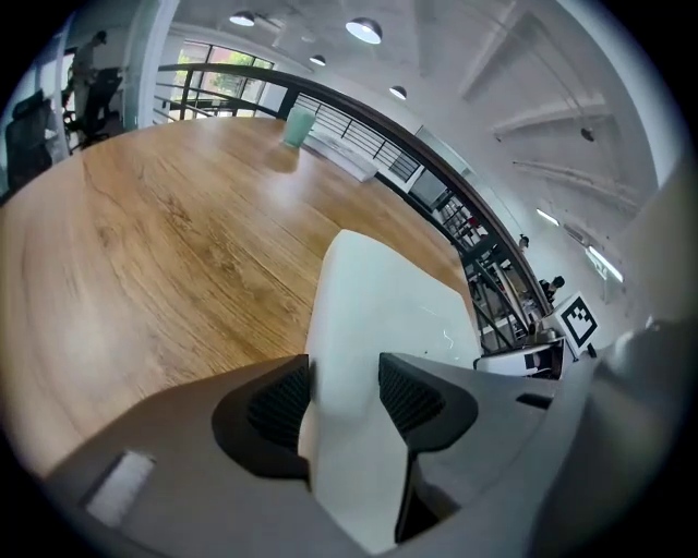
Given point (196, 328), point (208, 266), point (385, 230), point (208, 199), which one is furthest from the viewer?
point (385, 230)

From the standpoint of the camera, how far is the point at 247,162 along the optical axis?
254mm

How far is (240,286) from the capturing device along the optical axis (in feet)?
0.479

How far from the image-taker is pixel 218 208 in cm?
17.5

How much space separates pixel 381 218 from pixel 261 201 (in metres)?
0.282

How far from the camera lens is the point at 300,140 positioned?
0.388 m

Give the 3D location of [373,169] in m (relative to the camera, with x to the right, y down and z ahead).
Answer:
(0.100, -0.390, 0.535)

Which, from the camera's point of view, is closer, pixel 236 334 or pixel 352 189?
pixel 236 334

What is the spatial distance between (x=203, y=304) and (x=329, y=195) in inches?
12.00

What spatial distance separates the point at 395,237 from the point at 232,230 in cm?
33.3

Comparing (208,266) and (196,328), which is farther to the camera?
(208,266)

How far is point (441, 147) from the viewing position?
17.146 ft

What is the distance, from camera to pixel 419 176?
5442 mm

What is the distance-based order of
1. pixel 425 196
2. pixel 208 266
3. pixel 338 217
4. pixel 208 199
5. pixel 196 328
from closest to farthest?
1. pixel 196 328
2. pixel 208 266
3. pixel 208 199
4. pixel 338 217
5. pixel 425 196

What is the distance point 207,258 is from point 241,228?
5.9 centimetres

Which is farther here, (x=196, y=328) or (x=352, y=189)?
(x=352, y=189)

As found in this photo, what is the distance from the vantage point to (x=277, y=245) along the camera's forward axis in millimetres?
195

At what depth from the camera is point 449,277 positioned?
17.22 inches

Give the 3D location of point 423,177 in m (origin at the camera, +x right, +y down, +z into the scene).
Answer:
(3.225, -4.120, 5.859)

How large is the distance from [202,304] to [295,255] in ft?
0.383

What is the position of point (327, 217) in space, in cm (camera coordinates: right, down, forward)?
(-3.3, -10.5, 28.2)

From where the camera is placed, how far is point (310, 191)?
302 mm

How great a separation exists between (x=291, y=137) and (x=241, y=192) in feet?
1.022
